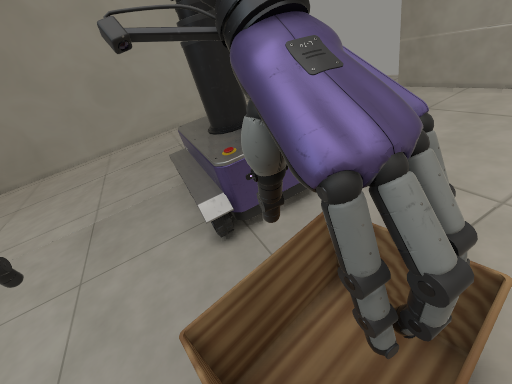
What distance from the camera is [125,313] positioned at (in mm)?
691

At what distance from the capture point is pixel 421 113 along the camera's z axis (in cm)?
19.4

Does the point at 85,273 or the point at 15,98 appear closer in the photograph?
the point at 85,273

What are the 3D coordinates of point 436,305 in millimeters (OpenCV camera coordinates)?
(122, 77, 163)

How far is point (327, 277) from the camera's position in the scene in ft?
1.899

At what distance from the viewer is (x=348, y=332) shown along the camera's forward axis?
493mm

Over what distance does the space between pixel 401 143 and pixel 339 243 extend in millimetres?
78

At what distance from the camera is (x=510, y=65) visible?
1220mm

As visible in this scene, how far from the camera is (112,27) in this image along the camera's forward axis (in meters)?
0.221

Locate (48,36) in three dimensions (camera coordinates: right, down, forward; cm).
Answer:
(-163.8, -122.8, 191.2)

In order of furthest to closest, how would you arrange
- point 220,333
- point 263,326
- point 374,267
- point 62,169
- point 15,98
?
point 62,169, point 15,98, point 263,326, point 220,333, point 374,267

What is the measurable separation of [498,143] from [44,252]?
192.6cm

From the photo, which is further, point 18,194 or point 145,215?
point 18,194

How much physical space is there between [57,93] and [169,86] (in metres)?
0.924

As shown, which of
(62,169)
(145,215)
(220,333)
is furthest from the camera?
(62,169)

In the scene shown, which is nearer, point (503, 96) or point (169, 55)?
point (503, 96)

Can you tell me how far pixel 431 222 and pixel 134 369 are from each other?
2.216ft

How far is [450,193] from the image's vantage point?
0.177 meters

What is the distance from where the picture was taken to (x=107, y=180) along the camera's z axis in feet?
5.623

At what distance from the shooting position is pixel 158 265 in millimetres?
825

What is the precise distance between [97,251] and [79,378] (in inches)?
20.65

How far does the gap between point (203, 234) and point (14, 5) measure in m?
2.361

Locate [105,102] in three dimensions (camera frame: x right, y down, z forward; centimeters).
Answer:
(-138.7, -82.5, 223.2)
